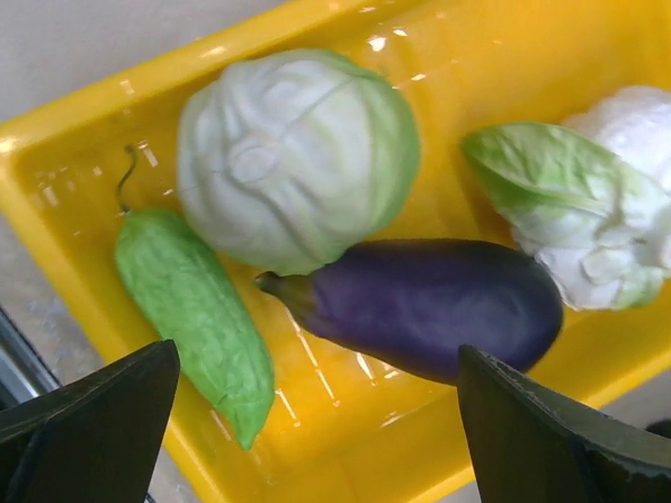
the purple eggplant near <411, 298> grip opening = 6.4 centimetres.
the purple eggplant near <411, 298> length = 13.2 centimetres.
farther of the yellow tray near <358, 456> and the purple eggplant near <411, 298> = The yellow tray.
